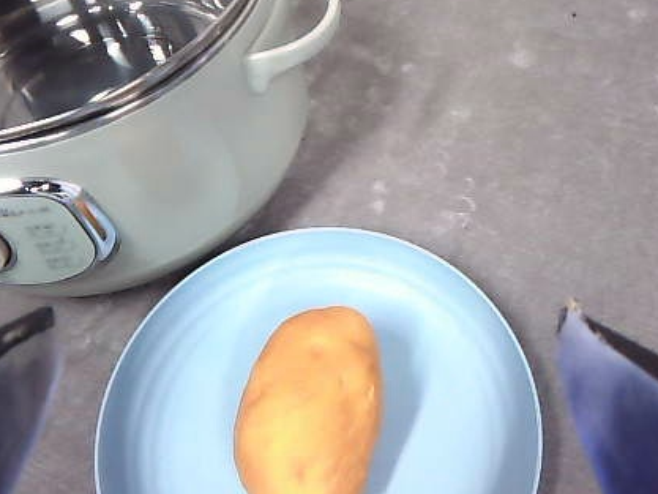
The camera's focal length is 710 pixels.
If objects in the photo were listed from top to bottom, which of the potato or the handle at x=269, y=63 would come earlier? the handle
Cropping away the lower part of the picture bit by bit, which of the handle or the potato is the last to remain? the handle
